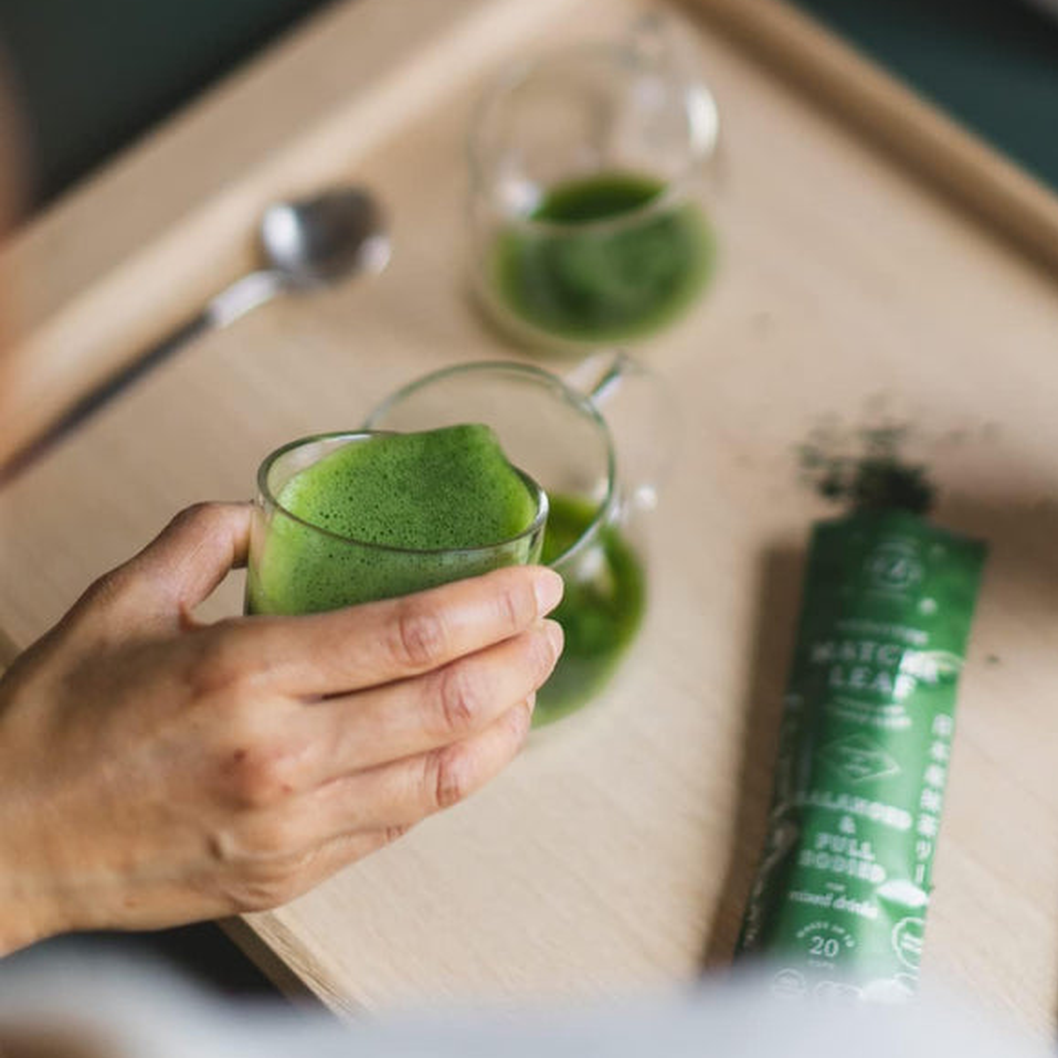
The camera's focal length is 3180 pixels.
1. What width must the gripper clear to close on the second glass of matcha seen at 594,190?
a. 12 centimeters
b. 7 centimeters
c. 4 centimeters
b. 7 centimeters
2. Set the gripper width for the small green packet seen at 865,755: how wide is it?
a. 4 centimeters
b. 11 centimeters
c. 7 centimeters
a. 4 centimeters
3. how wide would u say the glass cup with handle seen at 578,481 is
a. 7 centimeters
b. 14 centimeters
a. 7 centimeters
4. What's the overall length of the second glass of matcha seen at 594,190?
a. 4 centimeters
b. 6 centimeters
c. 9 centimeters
c. 9 centimeters
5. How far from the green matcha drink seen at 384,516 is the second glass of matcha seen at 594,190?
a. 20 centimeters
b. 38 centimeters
a. 20 centimeters
